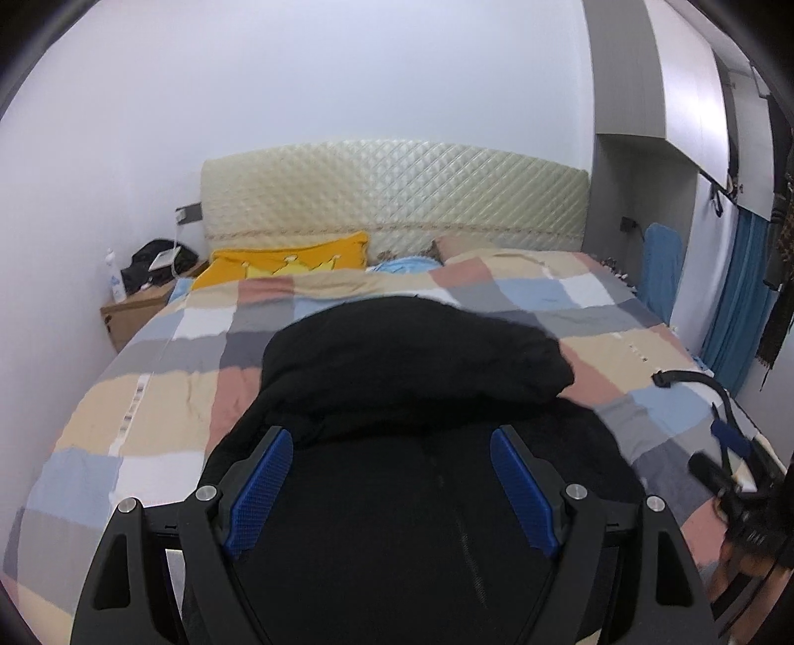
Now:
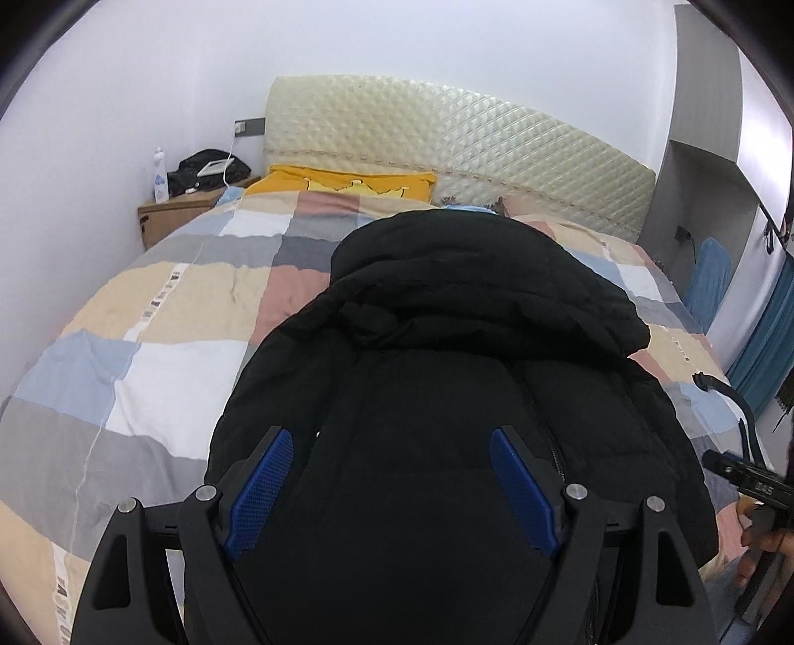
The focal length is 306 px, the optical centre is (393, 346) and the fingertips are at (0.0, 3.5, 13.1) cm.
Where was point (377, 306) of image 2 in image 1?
[293, 414]
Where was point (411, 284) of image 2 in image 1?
[314, 392]
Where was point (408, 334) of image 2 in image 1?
[322, 433]
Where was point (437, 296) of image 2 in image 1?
[339, 398]
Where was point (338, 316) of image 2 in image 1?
[265, 425]
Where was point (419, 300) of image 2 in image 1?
[325, 403]
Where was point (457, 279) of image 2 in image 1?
[352, 380]
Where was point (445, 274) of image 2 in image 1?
[339, 378]
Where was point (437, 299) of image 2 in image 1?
[339, 400]
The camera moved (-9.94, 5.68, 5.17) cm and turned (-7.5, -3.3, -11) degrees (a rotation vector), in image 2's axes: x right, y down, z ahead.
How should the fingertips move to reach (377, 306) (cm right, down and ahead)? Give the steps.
In image 1: (293, 414)
Lens distortion: too large to triangulate
Depth ≈ 33.5 cm
Right of the camera = (x - centre x) × depth / focal length = (377 - 393) × 33.5 / 306 = -1.8 cm
Down from the camera = (y - centre y) × depth / focal length = (306 - 346) × 33.5 / 306 = -4.4 cm
Offset = (right, down, depth) - fingertips = (-1.8, -4.4, 33.5) - (0.0, 3.5, 13.1) = (-1.8, -7.9, 20.4) cm
If I closed now, would that point be between the fingertips? no
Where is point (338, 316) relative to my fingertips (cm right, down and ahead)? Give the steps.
In image 1: (265, 425)
Lens distortion: too large to triangulate
Depth ≈ 34.0 cm
Right of the camera = (x - centre x) × depth / focal length = (338 - 393) × 34.0 / 306 = -6.1 cm
Down from the camera = (y - centre y) × depth / focal length = (316 - 346) × 34.0 / 306 = -3.3 cm
Offset = (right, down, depth) - fingertips = (-6.1, -3.3, 34.0) - (0.0, 3.5, 13.1) = (-6.1, -6.8, 20.9) cm
If I closed now, would that point be between the fingertips? no
